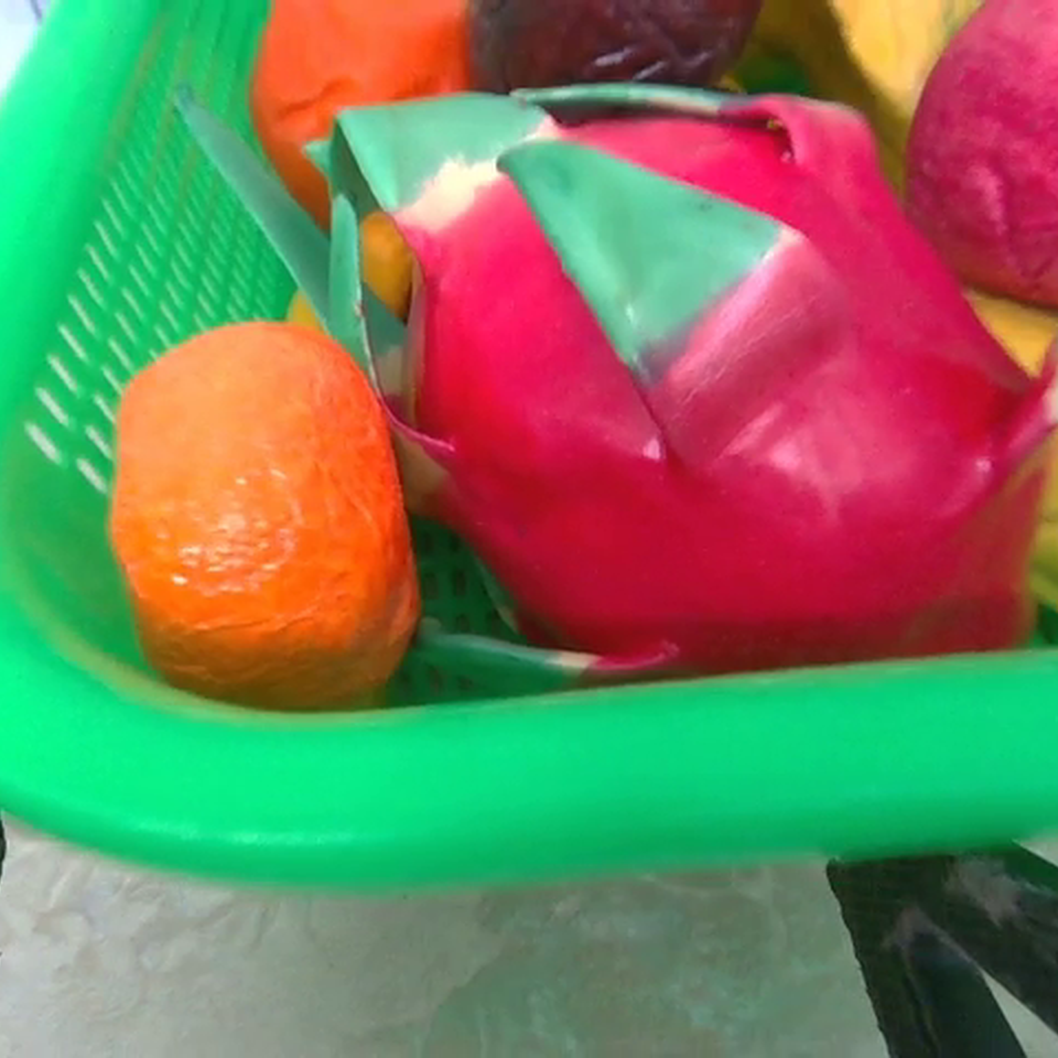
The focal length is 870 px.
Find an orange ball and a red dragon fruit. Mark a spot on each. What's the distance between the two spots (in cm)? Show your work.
Orange ball: pixel (267, 512), depth ≈ 10.7 cm
Red dragon fruit: pixel (708, 397), depth ≈ 11.0 cm
Difference in the image plane ≈ 5.7 cm
Depth difference = 11.0 - 10.7 = 0.3 cm
Straight-line distance = sqrt(difference in the image plane^2 + depth difference^2) = sqrt(5.7^2 + 0.3^2) = 5.7 cm
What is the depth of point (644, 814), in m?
0.073
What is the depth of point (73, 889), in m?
0.171
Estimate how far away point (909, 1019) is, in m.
0.079
